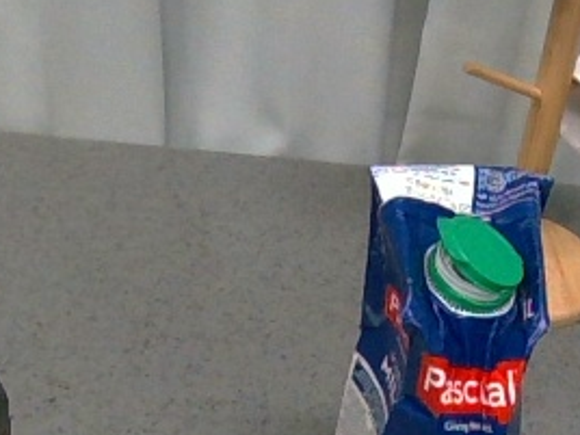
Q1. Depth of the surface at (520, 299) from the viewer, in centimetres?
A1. It's 28.5 cm away.

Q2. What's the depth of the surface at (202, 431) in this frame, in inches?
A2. Depth: 18.5 in.

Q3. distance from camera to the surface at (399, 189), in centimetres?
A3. It's 30.7 cm away.

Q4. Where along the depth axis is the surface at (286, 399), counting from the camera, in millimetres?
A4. The surface at (286, 399) sits about 495 mm away.

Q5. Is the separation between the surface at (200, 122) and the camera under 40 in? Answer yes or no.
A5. yes

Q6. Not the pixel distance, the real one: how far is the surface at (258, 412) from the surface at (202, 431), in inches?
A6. 1.4 in

